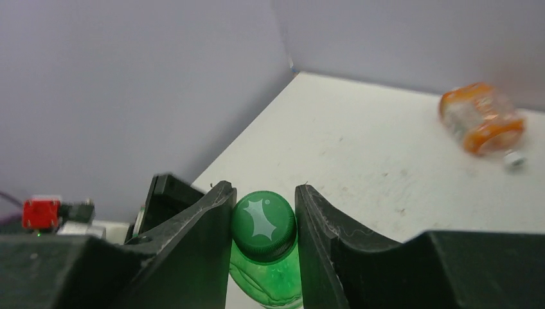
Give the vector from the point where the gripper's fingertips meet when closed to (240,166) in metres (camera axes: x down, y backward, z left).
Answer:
(0.016, -0.630, 0.080)

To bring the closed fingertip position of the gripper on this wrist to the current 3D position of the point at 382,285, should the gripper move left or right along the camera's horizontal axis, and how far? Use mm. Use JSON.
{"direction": "right", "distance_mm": 21}

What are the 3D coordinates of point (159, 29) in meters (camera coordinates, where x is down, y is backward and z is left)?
(-0.289, -0.643, 0.257)

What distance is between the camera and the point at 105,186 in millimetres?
664

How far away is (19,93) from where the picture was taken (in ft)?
1.646

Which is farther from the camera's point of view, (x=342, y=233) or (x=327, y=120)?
(x=327, y=120)

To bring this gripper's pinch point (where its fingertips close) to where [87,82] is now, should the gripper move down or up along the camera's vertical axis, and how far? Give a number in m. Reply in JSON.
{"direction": "up", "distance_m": 0.166}

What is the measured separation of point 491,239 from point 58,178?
73.5 centimetres

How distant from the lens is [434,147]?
2.003 feet

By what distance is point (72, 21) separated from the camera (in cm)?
52.5

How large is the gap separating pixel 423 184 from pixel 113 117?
2.257 ft

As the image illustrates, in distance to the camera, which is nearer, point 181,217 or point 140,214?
point 181,217

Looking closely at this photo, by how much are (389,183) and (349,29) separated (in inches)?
16.84

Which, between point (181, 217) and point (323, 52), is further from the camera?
point (323, 52)

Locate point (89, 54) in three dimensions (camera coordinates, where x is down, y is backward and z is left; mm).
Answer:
(-202, -560, 367)

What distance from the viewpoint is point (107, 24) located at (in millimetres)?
566

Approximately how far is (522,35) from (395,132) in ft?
0.938

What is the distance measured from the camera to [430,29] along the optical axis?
24.12 inches

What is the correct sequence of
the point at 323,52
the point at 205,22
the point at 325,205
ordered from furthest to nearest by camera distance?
the point at 323,52
the point at 205,22
the point at 325,205

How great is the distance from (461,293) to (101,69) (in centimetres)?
69.9

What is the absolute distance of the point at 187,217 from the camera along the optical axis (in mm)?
93

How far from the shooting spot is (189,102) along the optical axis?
29.88 inches

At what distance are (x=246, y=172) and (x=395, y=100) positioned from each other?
1.459ft

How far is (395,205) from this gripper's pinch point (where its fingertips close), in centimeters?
48.5

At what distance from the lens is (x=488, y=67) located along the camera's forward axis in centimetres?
59.1

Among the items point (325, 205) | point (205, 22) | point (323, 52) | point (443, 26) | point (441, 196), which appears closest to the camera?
point (325, 205)

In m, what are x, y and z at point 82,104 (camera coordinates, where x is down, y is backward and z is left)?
(-0.103, -0.579, 0.394)
